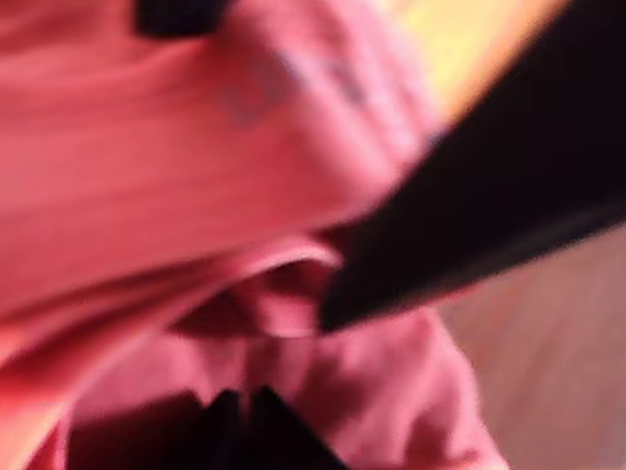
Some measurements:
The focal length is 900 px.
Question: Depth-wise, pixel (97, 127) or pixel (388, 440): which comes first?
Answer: pixel (97, 127)

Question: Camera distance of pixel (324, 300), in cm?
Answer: 8.4

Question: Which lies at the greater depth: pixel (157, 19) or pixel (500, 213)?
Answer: pixel (157, 19)

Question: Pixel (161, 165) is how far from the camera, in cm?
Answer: 9.2

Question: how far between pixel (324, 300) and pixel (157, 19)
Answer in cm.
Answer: 3.8

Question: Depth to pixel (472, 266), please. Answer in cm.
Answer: 6.6

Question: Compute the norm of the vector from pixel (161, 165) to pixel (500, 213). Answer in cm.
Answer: 4.1

